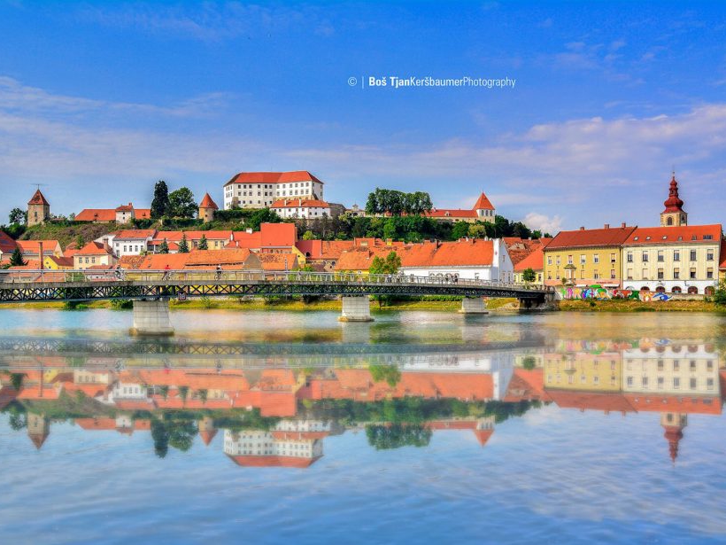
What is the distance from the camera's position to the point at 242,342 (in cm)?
4481

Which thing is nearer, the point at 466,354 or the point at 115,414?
the point at 115,414

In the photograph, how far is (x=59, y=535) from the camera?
1120cm

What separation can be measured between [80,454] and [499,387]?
13.8m

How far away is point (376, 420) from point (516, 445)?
4.11m

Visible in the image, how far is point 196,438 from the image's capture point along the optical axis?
17469 mm

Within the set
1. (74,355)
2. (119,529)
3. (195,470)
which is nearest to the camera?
(119,529)

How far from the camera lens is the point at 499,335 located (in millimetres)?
49334

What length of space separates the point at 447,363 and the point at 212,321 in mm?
39423

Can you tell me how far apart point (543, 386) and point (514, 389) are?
45.9 inches

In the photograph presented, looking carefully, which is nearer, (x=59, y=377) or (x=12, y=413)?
(x=12, y=413)

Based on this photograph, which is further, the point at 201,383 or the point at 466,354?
the point at 466,354

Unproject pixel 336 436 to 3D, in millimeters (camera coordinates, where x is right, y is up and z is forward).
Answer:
(-584, -3673, 17630)

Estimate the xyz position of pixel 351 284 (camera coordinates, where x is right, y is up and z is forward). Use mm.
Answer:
(-870, -987, 62228)

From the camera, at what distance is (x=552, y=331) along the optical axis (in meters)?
51.8

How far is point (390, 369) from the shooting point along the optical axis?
99.7 feet

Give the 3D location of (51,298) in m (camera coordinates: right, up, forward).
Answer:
(-19.00, -1.57, 48.19)

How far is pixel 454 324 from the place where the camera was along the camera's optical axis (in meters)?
61.8

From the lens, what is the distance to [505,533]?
36.8 ft

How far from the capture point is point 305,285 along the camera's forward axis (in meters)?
57.8

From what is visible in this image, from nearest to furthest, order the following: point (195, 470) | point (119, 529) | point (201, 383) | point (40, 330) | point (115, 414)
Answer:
point (119, 529) < point (195, 470) < point (115, 414) < point (201, 383) < point (40, 330)

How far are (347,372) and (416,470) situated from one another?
14.9 meters

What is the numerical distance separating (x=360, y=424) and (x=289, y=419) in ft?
6.24
